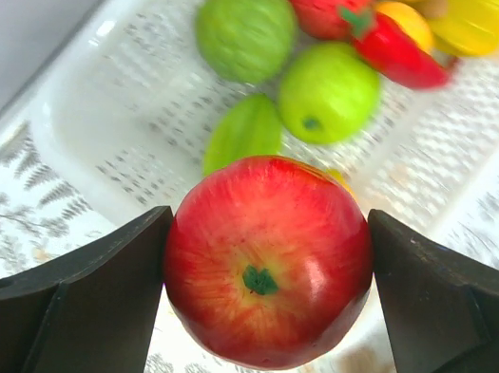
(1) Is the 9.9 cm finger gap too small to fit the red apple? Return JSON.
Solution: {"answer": false}
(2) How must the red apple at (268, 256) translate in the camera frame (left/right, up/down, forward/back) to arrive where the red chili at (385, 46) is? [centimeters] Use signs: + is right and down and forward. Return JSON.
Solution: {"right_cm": 7.6, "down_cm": -10.9, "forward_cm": 14.0}
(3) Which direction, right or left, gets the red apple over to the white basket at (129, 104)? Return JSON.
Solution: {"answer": "left"}
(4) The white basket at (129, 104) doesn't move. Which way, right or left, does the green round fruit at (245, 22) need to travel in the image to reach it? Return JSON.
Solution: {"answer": "left"}
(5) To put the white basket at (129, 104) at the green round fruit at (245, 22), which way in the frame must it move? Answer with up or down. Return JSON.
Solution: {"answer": "up"}
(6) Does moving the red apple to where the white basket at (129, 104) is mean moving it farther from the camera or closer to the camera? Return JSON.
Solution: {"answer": "farther"}
